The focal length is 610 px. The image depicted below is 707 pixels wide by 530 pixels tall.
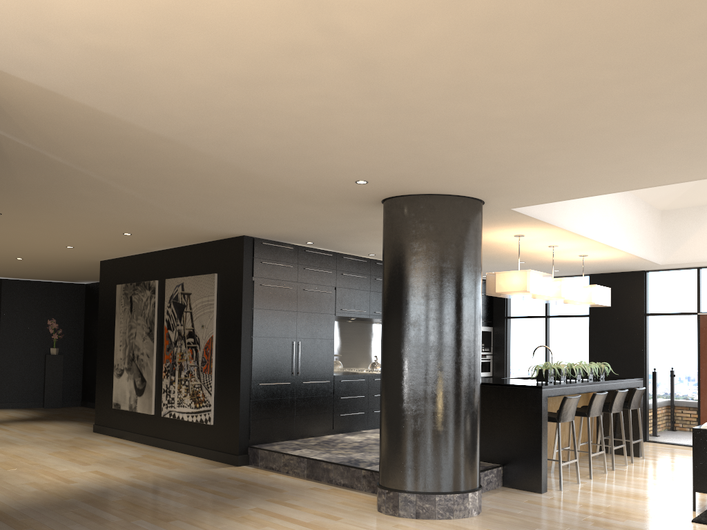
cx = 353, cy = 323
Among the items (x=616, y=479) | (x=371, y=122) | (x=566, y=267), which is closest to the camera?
(x=371, y=122)

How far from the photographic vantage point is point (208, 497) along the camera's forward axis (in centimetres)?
566

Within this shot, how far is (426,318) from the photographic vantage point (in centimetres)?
515

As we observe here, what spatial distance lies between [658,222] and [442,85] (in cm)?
727

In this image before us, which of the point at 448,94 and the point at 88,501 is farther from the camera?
the point at 88,501

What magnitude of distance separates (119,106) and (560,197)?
11.7ft

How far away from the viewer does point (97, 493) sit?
18.8 ft

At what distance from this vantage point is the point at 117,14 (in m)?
2.44

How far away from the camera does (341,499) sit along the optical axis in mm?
5671

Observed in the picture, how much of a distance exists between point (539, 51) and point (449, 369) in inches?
115

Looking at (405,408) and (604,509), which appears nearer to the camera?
(405,408)

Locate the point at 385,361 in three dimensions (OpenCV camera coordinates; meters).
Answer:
(0.28, 0.33, 5.29)

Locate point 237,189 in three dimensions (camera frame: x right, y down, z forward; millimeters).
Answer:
(-981, -1130, 5141)

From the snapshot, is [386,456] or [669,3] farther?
[386,456]

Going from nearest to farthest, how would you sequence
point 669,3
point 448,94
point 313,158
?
point 669,3 → point 448,94 → point 313,158

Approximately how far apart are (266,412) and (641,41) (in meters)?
5.85

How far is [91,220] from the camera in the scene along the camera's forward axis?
6561 mm

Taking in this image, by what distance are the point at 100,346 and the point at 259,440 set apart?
380cm

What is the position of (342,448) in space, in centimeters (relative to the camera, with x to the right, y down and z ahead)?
(-13, 148, 724)

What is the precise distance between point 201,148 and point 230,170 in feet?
1.68

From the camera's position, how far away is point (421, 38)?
2.58 metres

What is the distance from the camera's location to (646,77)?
291 cm

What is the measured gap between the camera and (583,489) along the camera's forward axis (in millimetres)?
6276
